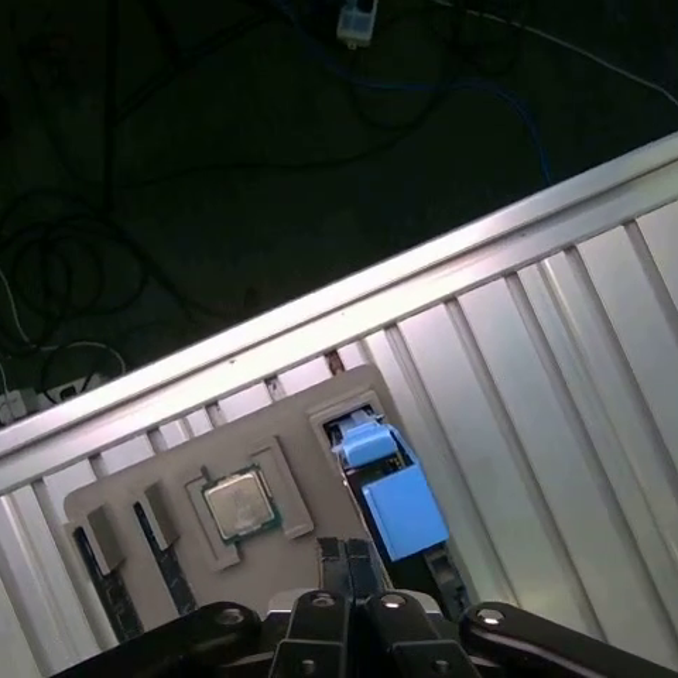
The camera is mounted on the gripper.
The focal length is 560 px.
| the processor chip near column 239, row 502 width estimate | 3.4 centimeters |
